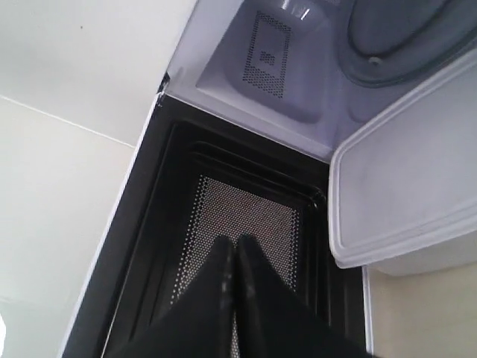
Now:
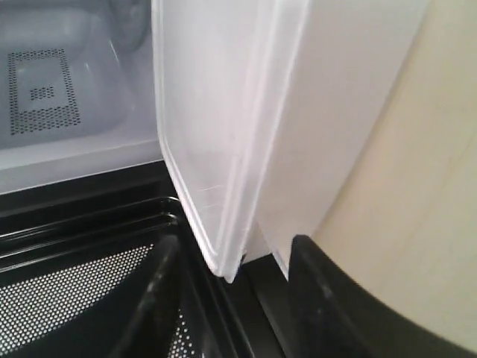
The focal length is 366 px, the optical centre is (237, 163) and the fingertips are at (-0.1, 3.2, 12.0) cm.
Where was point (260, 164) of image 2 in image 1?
[429, 240]
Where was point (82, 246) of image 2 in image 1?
[265, 186]
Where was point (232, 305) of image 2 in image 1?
[329, 277]
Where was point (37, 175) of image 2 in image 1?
[251, 123]
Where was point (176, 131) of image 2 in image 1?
[357, 164]
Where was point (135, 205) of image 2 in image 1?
[300, 183]
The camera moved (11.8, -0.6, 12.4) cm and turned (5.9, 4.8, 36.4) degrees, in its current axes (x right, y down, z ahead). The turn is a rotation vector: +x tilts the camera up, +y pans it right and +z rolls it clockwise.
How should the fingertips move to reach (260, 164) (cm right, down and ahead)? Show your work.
In image 1: (429, 240)
Lens distortion: small
Corrected for the turn = (429, 240) rotated by (-5.9, -4.8, -36.4) degrees = (414, 157)
Disparity in x = 414 - 260 = 154 px
Pixels from centre = 414 - 237 = 177 px
Depth = (focal length * move right - pixels from centre * move ahead) / disparity = (366 * 11.8 - 177 * 12.4) / 154 = (4318.8 - 2194.8) / 154 = 2124 / 154 = 13.8 cm
Right of the camera = (x - centre x) * depth / focal length = (260 - 237) * 13.8 / 366 = 0.9 cm
Down from the camera = (y - centre y) * depth / focal length = (164 - 163) * 13.8 / 366 = 0.0 cm
Offset = (right, down, depth) - fingertips = (0.9, 0.0, 13.8) - (-0.1, 3.2, 12.0) = (1.0, -3.2, 1.8) cm
Between the fingers? no
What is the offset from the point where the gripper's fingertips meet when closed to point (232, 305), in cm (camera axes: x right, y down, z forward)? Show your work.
In image 1: (329, 277)
Lens distortion: small
Corrected for the turn = (329, 277) rotated by (-5.9, -4.8, -36.4) degrees = (362, 245)
Disparity in x = 362 - 232 = 130 px
Pixels from centre = 362 - 237 = 125 px
Depth = (focal length * move right - pixels from centre * move ahead) / disparity = (366 * 11.8 - 125 * 12.4) / 130 = (4318.8 - 1550) / 130 = 2768.8 / 130 = 21.3 cm
Right of the camera = (x - centre x) * depth / focal length = (232 - 237) * 21.3 / 366 = -0.3 cm
Down from the camera = (y - centre y) * depth / focal length = (305 - 163) * 21.3 / 366 = 8.3 cm
Offset = (right, down, depth) - fingertips = (-0.3, 8.3, 21.3) - (-0.1, 3.2, 12.0) = (-0.2, 5.1, 9.3) cm
Between the fingers? no
